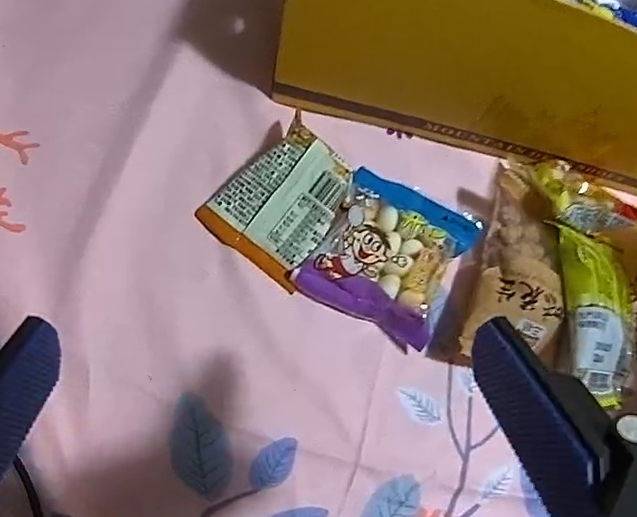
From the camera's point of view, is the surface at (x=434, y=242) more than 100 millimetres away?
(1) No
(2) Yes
2
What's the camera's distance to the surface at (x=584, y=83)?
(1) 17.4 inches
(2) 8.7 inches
2
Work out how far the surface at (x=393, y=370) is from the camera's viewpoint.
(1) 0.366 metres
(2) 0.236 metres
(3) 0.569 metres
2
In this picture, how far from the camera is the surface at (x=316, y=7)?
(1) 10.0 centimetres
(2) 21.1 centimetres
2
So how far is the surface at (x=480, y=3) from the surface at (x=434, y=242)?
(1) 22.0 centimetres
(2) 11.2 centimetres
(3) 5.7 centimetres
2
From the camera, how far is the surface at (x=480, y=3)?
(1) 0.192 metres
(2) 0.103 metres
1
